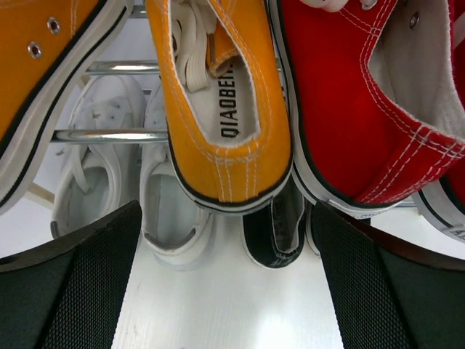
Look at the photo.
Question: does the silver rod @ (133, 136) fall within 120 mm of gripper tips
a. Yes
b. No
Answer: a

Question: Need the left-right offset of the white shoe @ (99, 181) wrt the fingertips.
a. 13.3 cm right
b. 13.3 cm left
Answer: b

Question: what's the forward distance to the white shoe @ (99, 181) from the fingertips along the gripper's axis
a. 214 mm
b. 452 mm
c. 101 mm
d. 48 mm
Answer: c

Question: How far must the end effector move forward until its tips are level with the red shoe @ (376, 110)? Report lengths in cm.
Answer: 1.8 cm

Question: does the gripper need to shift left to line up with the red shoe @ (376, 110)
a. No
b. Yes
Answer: a

